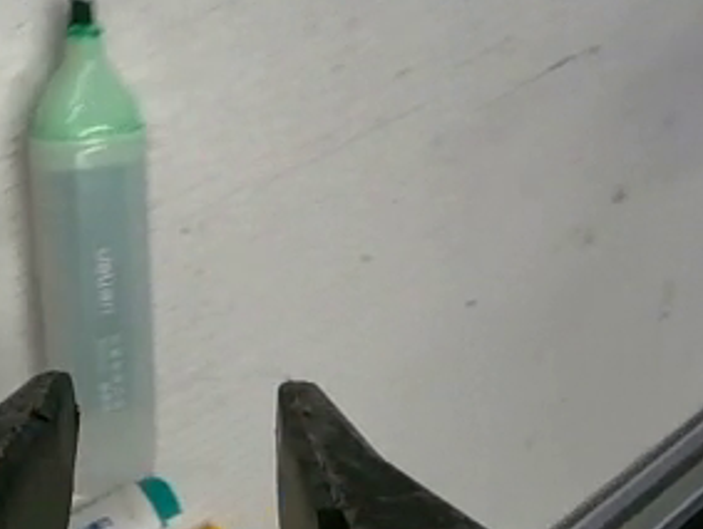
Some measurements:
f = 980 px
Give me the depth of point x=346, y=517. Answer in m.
0.091 m
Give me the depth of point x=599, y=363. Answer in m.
0.329 m
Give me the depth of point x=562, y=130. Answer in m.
0.284 m
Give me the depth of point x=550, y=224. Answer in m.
0.292 m
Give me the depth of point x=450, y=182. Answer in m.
0.262 m
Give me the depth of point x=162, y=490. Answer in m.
0.223 m
